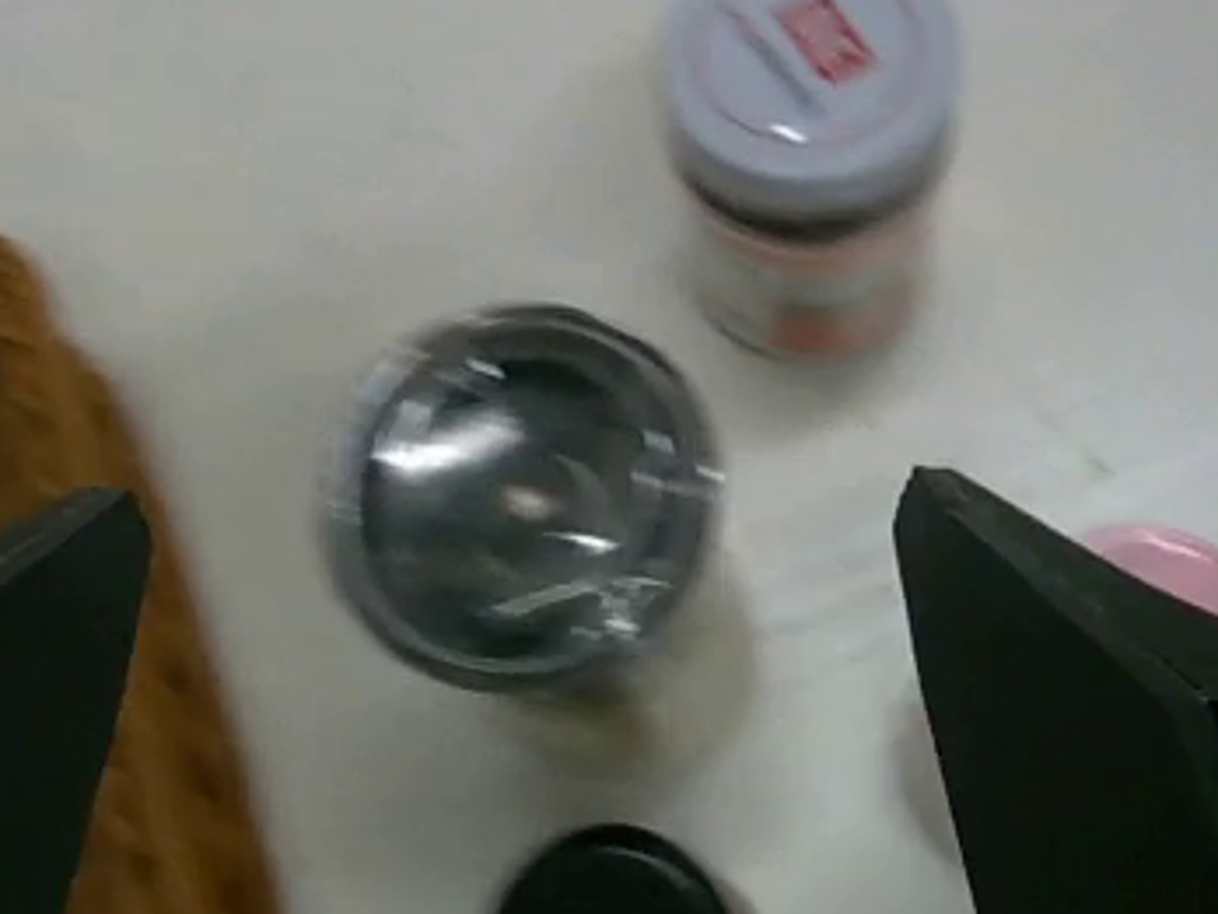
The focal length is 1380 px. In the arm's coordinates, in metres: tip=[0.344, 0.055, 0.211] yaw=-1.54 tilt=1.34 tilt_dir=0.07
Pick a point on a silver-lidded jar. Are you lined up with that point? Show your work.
Silver-lidded jar: pixel (516, 478)
Where the gripper would land if lowered straight down: (612, 638)
Error right in the image ≈ -0.013 m
Error up in the image ≈ 0.025 m
Image right, in the arm's axes = (cos(yaw), sin(yaw)) = (cos(-1.54), sin(-1.54)) = (0.031, -1.000)
Image up, in the arm's axes = (-sin(yaw), cos(yaw)) = (1.000, 0.031)
Move = error right * image right + error up * image up = -0.013 * (0.031, -1.000) + 0.025 * (1.000, 0.031) = (0.025, 0.014) m
Goal = tip + move = (0.344, 0.055) + (0.025, 0.014) = (0.369, 0.069) m
Length of the move = sqrt(0.025^2 + 0.014^2) = 0.029 m
Lined up (within 0.02 m)? 0.029 >= 0.02, so no
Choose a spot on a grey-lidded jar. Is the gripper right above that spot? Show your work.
Grey-lidded jar: pixel (810, 127)
Where the gripper would land if lowered straight down: (612, 638)
Error right in the image ≈ 0.037 m
Error up in the image ≈ 0.108 m
Image right, in the arm's axes = (cos(yaw), sin(yaw)) = (cos(-1.54), sin(-1.54)) = (0.031, -1.000)
Image up, in the arm's axes = (-sin(yaw), cos(yaw)) = (1.000, 0.031)
Move = error right * image right + error up * image up = 0.037 * (0.031, -1.000) + 0.108 * (1.000, 0.031) = (0.109, -0.034) m
Goal = tip + move = (0.344, 0.055) + (0.109, -0.034) = (0.453, 0.021) m
Length of the move = sqrt(0.109^2 + (-0.034)^2) = 0.114 m
Lined up (within 0.02 m)? 0.114 >= 0.02, so no
